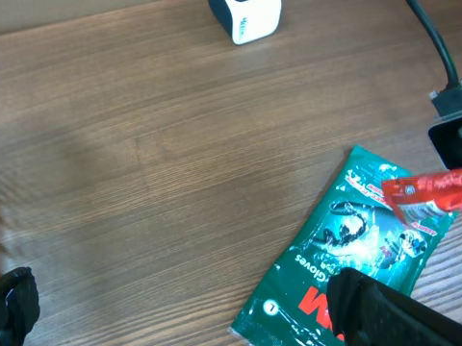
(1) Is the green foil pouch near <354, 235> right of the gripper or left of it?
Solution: right
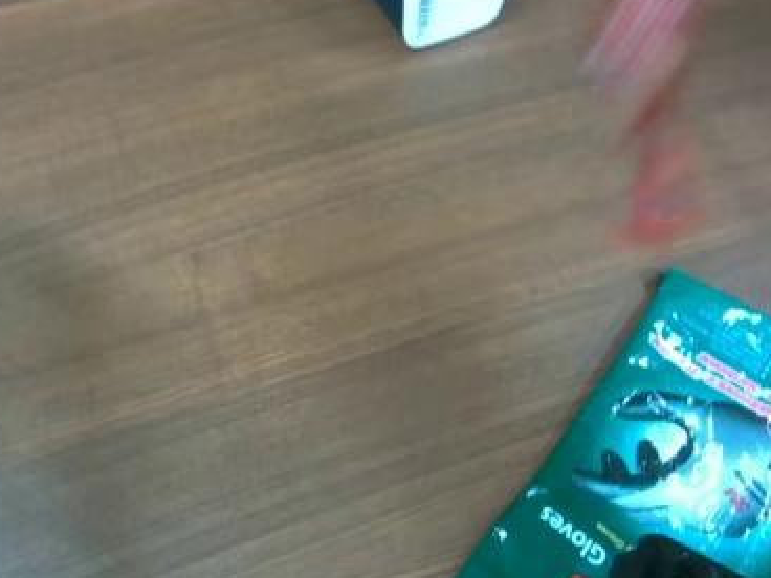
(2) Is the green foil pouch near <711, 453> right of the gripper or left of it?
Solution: right
